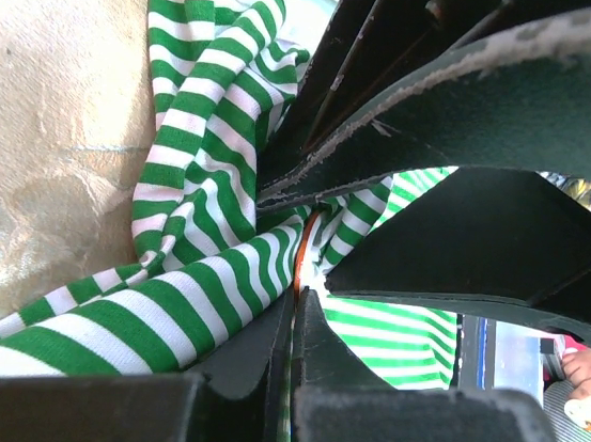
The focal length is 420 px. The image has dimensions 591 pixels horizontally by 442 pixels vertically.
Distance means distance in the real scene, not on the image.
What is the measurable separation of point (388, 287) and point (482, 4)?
0.085 m

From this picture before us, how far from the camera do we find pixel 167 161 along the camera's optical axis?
101 mm

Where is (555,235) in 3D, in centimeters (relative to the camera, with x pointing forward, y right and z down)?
(10.0, 6.5, 0.4)

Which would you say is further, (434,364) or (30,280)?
(434,364)

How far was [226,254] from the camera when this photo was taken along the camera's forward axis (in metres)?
0.099

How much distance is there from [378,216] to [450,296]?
40mm

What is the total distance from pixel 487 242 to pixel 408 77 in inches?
2.72

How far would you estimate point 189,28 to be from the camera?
0.116m

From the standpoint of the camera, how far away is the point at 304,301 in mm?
124

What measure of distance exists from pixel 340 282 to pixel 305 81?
0.222 ft

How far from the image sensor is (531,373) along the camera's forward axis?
634 millimetres

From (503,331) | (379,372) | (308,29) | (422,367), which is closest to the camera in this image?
(308,29)

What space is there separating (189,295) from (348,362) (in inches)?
1.38

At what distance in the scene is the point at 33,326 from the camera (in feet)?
0.240

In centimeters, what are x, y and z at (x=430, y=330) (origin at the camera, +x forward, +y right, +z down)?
(26.6, 8.8, 7.2)

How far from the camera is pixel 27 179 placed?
88 mm

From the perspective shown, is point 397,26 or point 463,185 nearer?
point 397,26

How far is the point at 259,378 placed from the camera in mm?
71

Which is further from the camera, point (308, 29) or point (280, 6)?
point (308, 29)

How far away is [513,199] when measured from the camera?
115 mm

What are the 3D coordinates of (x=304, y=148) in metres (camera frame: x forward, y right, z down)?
(0.105, 0.002, -0.018)

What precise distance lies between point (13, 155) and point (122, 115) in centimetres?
2.8

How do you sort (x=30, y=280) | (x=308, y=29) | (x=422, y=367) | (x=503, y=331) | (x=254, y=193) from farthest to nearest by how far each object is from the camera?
(x=503, y=331)
(x=422, y=367)
(x=308, y=29)
(x=254, y=193)
(x=30, y=280)
